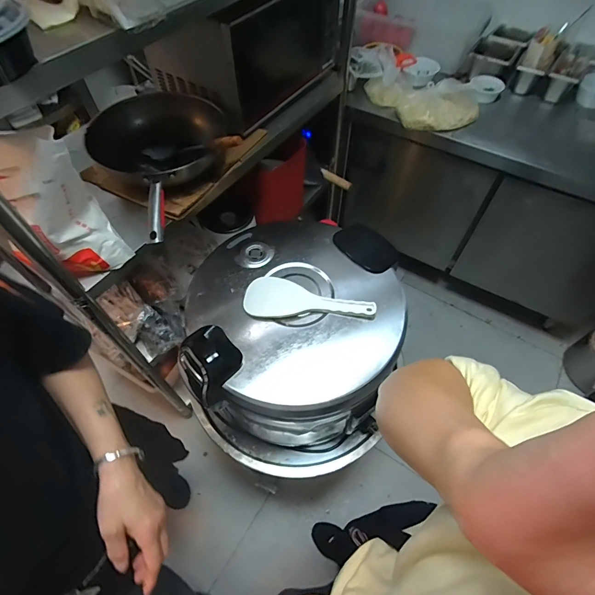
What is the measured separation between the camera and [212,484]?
1.353m

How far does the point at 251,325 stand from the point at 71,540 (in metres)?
0.399

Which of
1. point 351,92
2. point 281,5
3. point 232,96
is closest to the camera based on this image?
point 232,96

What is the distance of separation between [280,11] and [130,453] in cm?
128.3

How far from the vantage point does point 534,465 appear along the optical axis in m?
0.111

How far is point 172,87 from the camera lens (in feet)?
3.331

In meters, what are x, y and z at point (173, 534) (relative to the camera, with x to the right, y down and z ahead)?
(-0.437, 0.837, 1.251)

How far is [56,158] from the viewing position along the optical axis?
0.561 metres

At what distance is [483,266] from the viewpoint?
1.611 metres

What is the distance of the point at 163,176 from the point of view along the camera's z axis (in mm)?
788

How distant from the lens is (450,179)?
1.386 meters

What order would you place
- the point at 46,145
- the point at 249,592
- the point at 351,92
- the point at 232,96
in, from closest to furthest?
1. the point at 46,145
2. the point at 232,96
3. the point at 249,592
4. the point at 351,92

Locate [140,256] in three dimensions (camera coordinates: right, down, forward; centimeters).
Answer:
(-44.7, -11.8, 101.5)

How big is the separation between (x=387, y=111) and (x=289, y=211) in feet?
1.790

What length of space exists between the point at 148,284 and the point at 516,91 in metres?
1.683

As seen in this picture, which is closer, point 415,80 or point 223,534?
point 223,534

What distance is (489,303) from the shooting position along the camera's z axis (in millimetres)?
1778

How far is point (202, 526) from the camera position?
1289 mm

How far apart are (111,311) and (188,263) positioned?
27.2 cm

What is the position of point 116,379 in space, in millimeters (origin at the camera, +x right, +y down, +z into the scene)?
(-666, 302, 1306)

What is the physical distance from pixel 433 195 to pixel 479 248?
32.5 cm

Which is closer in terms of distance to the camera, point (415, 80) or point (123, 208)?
point (123, 208)

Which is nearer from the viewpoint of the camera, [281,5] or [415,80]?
[281,5]
